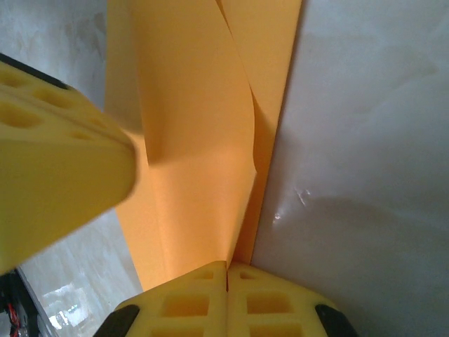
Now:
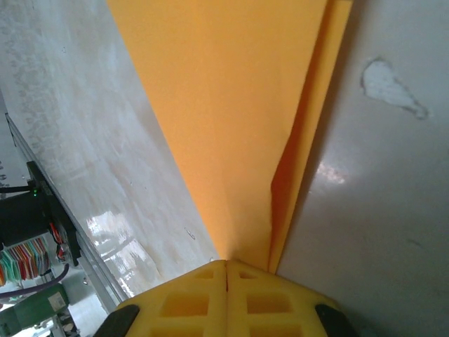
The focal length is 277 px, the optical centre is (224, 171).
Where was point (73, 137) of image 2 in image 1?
hidden
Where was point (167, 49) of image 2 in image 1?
[149, 239]
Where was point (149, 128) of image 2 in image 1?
[129, 273]
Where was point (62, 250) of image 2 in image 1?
[19, 334]
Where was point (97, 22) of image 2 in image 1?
hidden
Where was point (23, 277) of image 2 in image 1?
out of view
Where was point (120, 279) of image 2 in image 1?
out of view
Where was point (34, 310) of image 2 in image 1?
out of view
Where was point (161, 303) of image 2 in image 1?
on the gripper
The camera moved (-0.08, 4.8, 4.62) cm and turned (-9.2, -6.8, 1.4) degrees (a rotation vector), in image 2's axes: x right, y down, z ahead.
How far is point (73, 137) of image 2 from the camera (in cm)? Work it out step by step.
Same point in image 1: hidden, so can't triangulate
Estimated depth ~ 20.5 cm
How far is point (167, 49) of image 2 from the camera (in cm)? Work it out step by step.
Same point in image 1: (149, 239)
Lens distortion: small
Corrected for the turn = (149, 239) rotated by (9.2, 6.8, -1.4) degrees = (186, 193)
Disparity in y = 193 - 49 = 144 px
Pixels from centre = 193 - 171 = 22 px
Depth = (focal length * move down - pixels from centre * move ahead) / disparity = (277 * 4.8 - 22 * 4.62) / 144 = (1329.6 - 101.64) / 144 = 1227.96 / 144 = 8.5 cm
